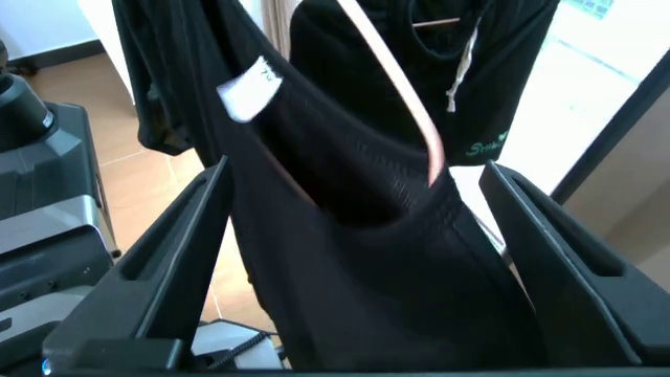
[request] How far apart, point to point, are the spot at column 177, row 163 and the spot at column 64, row 88? Report lengths in cm. Answer in JSON.
[reply] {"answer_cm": 102.8}
[request] Tell me if the spot at column 496, row 54 is beyond 44 cm from the camera. Answer in JSON.
[reply] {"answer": true}
[request] Can you measure the spot at column 427, row 36 to the spot at column 496, row 54? Report lengths in cm. Answer in JSON.
[reply] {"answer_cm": 14.9}
[request] camera to the spot at column 177, row 163 distance pls
Report lengths in cm. Answer in JSON.
[reply] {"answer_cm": 162.8}
[request] how far past the spot at column 26, row 178 is the spot at column 238, row 303, depth-wise
Report lengths in cm. Answer in JSON.
[reply] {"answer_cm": 77.6}
